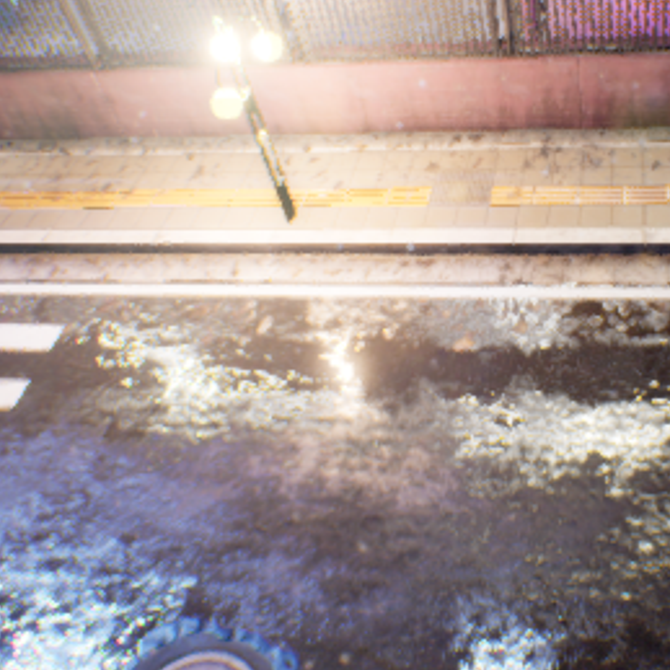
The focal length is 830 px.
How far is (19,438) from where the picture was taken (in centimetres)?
885

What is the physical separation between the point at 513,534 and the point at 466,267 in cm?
308

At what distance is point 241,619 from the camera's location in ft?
23.0

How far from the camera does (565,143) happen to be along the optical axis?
9.45m

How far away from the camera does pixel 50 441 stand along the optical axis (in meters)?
8.72

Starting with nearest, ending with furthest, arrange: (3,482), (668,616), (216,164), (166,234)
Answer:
(668,616)
(3,482)
(166,234)
(216,164)

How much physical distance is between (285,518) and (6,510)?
2550mm

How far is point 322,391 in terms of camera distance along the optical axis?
8.24 metres

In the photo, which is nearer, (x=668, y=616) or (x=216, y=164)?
(x=668, y=616)

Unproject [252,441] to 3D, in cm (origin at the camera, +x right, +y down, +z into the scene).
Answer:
(-67, 91, 808)

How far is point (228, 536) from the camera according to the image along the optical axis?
24.6 ft

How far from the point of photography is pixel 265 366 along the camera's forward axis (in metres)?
8.64

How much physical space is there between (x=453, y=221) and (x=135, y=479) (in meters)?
3.99

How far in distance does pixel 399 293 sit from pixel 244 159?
3169 mm

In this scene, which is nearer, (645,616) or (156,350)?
(645,616)

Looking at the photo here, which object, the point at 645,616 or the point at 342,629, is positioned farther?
the point at 342,629

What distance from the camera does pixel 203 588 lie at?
23.8 ft

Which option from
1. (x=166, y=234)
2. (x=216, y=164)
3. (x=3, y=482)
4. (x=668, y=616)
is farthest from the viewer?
(x=216, y=164)

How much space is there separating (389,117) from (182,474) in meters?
4.83

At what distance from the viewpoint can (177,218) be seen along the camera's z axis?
10.2m

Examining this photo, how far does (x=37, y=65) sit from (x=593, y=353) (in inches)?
305

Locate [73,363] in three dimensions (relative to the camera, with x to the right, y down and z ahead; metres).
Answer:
(-2.53, 0.21, 9.34)

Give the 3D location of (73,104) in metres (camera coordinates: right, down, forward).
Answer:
(-3.24, -3.04, 11.34)
